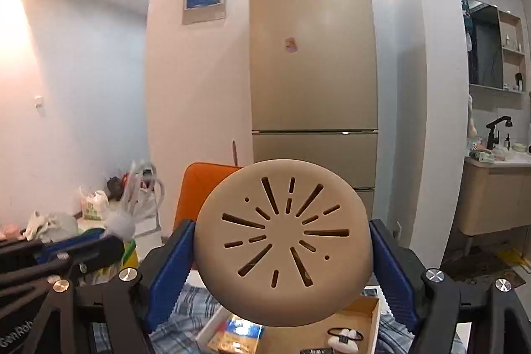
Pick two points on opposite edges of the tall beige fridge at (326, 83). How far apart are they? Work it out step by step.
Physical span ≈ 50.4 cm
Endpoints: (250, 85), (376, 82)
Span in the image = sqrt((376 - 250)^2 + (85 - 82)^2) = 126 px
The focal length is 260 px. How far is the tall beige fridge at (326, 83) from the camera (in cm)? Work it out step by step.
Distance from the camera = focal length * physical span / span in the image = 260 * 50.4 / 126 = 104.0 cm
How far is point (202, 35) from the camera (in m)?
1.49
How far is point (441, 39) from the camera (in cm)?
92.8
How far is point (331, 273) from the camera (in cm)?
9.0
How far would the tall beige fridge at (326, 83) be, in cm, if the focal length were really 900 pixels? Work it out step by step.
Distance from the camera = focal length * physical span / span in the image = 900 * 50.4 / 126 = 360.0 cm
